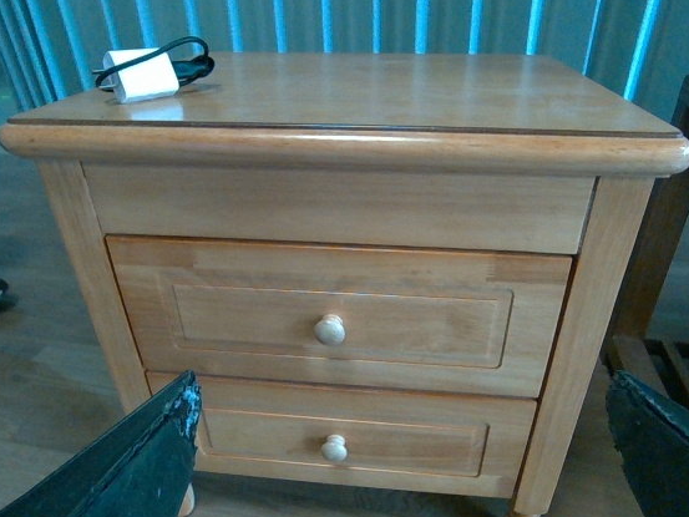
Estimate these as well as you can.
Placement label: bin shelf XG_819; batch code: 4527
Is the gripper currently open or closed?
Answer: It is open.
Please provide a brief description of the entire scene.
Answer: A light wooden cabinet with round-knobbed drawers stands on a greyish floor in front of a teal, vertically striped backdrop. A white block-shaped object with a dark cable lies on the left side of its top. Two dark gripper fingers extend into view from the lower left and lower right.
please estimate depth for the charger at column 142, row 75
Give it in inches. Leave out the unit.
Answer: 15.5
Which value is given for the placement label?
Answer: XG_819
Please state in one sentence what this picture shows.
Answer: The picture shows a light wooden cabinet with round knobs, with a white object and a dark cable resting on its top, viewed between two dark gripper fingers.
